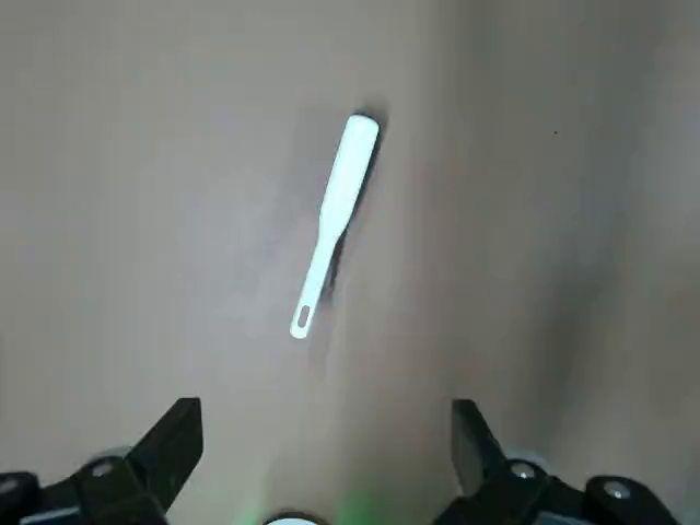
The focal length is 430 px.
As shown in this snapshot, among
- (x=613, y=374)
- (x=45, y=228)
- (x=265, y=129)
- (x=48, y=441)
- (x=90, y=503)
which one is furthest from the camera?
(x=48, y=441)

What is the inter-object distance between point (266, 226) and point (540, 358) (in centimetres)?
43.4

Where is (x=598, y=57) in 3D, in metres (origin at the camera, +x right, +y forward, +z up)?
(0.302, 0.515, 0.259)

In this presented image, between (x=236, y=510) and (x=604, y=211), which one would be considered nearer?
(x=604, y=211)

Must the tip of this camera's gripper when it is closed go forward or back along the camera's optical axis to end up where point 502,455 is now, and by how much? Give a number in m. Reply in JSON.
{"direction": "back", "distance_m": 0.051}

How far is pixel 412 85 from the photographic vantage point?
527 millimetres

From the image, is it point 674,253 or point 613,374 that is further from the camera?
point 613,374

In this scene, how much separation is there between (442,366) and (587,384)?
0.218 m

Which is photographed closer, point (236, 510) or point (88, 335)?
point (88, 335)

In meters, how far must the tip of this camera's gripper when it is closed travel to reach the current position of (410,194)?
0.439

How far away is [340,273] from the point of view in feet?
1.931

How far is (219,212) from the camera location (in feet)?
1.872

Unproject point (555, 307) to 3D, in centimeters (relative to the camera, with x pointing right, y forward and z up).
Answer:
(28.6, 59.4, -5.5)

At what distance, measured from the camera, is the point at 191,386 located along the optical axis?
636 mm

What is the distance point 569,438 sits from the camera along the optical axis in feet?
2.118

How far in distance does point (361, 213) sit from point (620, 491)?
495 mm

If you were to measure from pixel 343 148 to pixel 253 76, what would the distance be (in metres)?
0.153

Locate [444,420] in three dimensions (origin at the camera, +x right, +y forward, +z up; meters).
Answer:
(0.141, 0.642, -0.231)

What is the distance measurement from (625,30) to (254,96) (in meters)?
0.458

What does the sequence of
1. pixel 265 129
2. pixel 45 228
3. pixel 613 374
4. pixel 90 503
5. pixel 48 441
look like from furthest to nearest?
pixel 48 441 → pixel 613 374 → pixel 45 228 → pixel 265 129 → pixel 90 503

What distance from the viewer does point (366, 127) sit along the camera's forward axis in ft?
1.616

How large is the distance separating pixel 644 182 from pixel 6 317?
0.907 meters

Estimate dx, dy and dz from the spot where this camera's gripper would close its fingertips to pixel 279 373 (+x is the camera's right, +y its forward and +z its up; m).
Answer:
(-0.099, 0.472, -0.105)

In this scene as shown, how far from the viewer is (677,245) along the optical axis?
569 mm

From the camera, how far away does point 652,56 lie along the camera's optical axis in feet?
1.684

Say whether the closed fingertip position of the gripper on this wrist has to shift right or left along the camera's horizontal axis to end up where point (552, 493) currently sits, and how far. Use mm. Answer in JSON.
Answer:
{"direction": "right", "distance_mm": 54}

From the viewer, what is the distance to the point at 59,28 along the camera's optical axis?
0.517m
